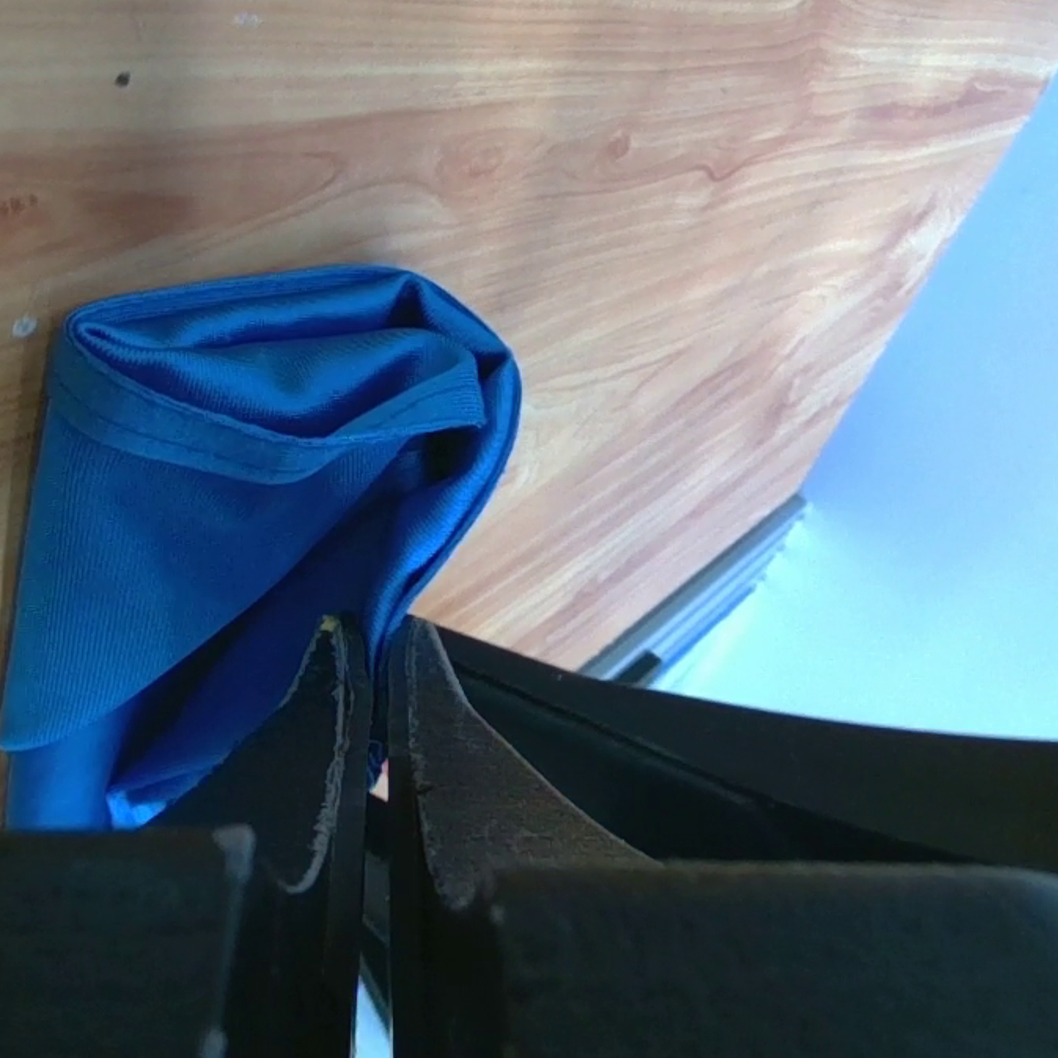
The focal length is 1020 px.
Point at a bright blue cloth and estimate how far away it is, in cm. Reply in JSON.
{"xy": [283, 406], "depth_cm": 13.7}
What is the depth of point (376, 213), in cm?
16.1
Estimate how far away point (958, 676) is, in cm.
67.5
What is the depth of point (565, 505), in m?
0.316
